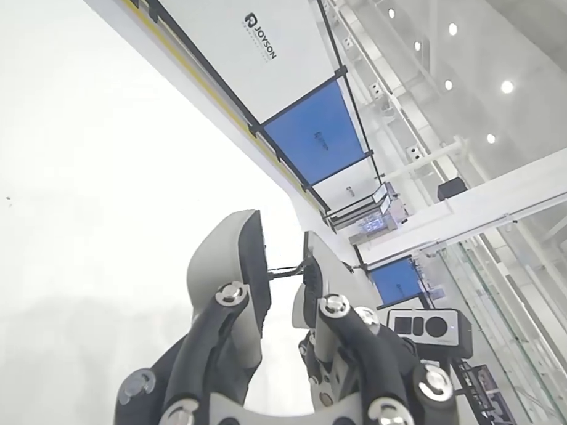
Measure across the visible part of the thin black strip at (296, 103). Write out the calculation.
Physical span ≈ 91.7 cm
Opposite edges: (261, 129), (346, 68)
Span in the image = sqrt((346 - 261)^2 + (129 - 68)^2) = 105 px
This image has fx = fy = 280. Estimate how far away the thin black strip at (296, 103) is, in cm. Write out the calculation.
Depth = focal length * physical span / span in the image = 280 * 91.7 / 105 = 244.5 cm
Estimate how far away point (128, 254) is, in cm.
23.8
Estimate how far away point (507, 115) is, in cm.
379.8
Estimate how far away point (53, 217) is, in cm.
19.5
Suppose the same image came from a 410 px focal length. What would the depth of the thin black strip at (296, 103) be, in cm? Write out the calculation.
Depth = focal length * physical span / span in the image = 410 * 91.7 / 105 = 358.1 cm
